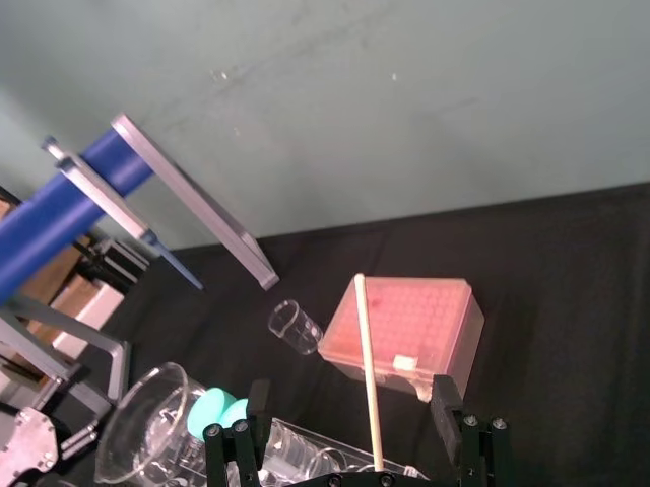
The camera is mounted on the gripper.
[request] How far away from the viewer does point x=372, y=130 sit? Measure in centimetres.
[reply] 75.7 cm
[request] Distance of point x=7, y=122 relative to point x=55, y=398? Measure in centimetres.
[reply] 126.0 cm
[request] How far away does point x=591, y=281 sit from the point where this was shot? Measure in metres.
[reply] 0.312 m
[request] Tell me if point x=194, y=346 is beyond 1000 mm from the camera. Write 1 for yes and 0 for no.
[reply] 0
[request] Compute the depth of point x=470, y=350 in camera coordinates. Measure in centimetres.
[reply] 31.8 cm
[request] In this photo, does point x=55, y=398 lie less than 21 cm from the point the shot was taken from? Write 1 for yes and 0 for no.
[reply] 0
